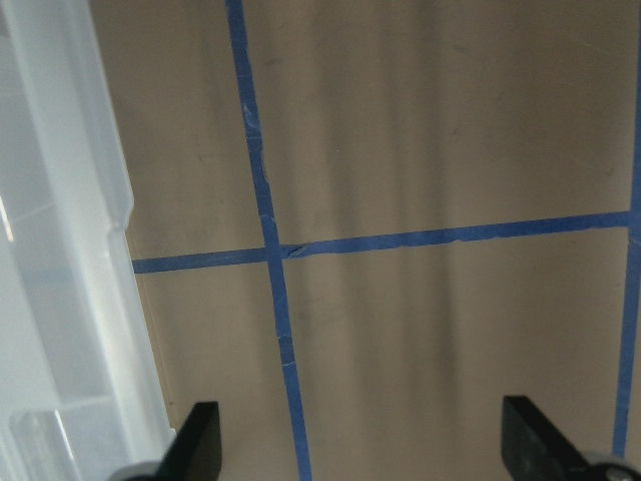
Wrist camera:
Judging by depth only, is the spot at pixel (413, 449) nearer to the viewer than the spot at pixel (364, 172)? True or false?
=> false
Tell me the distance from the viewpoint to the spot at pixel (209, 67). I need it in cm. Digits only.
=> 27.9
The spot at pixel (592, 108): less than 60cm from camera? True or false?
=> true
